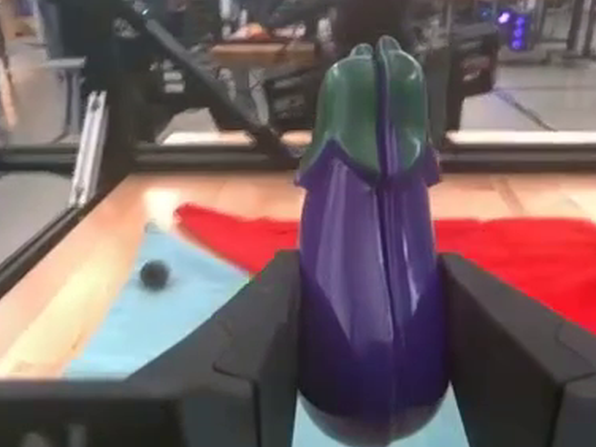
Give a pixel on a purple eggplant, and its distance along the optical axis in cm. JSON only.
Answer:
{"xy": [371, 233], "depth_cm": 9.3}

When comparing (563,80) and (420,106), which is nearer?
(420,106)

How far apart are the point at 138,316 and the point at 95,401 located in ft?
1.271

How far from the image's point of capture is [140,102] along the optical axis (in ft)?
2.256

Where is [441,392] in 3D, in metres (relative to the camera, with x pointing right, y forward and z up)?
(0.026, 0.092, -0.030)

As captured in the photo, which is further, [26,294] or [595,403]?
[26,294]

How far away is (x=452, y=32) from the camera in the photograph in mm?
387

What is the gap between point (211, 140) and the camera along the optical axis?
28.97 inches

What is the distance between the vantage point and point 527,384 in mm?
65

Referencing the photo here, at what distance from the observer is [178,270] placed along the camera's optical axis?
46.2cm

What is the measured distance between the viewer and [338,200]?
96mm

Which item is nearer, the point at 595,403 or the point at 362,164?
the point at 595,403

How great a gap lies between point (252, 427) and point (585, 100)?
469.9cm

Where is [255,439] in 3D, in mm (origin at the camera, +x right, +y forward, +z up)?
(-5, 64, -26)

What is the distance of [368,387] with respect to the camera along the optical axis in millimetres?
88

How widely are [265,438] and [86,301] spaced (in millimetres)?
397

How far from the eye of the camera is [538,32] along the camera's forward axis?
172.92 inches
